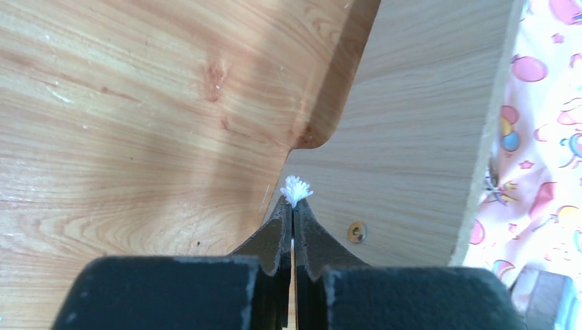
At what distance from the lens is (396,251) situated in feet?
0.502

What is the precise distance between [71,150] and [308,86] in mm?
179

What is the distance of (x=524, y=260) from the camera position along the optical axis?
18.7 centimetres

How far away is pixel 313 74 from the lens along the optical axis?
26.4 centimetres

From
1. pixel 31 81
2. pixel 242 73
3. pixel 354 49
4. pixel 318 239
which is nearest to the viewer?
pixel 318 239

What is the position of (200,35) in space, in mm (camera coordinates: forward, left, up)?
(204, 66, 92)

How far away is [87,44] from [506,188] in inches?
10.66

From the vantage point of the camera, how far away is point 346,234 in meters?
0.178

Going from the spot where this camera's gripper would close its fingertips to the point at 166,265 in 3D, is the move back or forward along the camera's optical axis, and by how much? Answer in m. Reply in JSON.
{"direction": "back", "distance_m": 0.116}

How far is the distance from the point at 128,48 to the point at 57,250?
4.87 inches

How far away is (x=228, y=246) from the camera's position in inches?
8.78

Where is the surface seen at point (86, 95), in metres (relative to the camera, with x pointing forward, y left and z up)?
(0.168, 0.120, 0.041)

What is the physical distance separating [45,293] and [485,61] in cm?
27.5

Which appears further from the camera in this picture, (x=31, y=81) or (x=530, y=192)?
(x=530, y=192)

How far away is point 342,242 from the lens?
0.178 meters

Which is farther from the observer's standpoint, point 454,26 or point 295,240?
point 454,26

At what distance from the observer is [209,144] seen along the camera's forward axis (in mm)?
211

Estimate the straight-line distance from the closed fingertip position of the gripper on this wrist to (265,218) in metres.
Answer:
0.097

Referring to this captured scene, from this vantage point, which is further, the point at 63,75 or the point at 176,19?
the point at 176,19

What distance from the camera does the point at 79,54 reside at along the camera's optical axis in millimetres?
165

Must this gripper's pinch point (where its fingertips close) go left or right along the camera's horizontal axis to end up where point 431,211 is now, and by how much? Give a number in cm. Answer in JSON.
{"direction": "right", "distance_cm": 7.0}

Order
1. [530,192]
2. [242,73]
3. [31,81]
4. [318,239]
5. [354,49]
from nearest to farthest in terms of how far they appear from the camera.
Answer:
1. [318,239]
2. [31,81]
3. [530,192]
4. [242,73]
5. [354,49]

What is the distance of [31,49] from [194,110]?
88mm

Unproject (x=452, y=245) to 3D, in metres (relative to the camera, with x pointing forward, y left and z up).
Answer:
(0.137, -0.073, -0.036)

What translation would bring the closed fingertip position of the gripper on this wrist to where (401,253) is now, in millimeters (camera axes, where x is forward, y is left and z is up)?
(1, -55, -26)

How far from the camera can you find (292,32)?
24.9cm

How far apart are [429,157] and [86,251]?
0.668 ft
